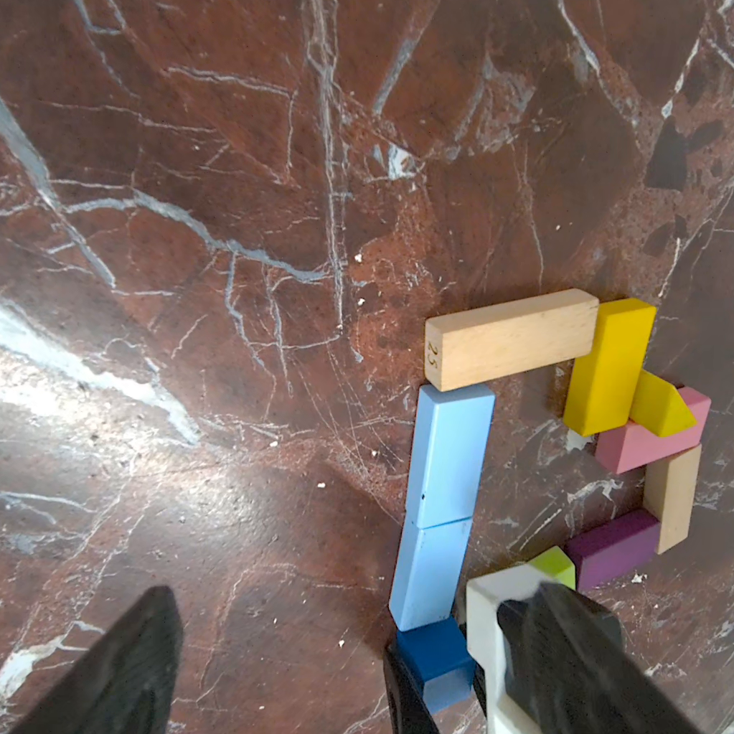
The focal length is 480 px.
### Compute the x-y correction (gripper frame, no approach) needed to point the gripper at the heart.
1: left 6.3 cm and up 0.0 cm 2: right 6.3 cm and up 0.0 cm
2

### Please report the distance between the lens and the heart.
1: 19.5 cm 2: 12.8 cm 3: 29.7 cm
1

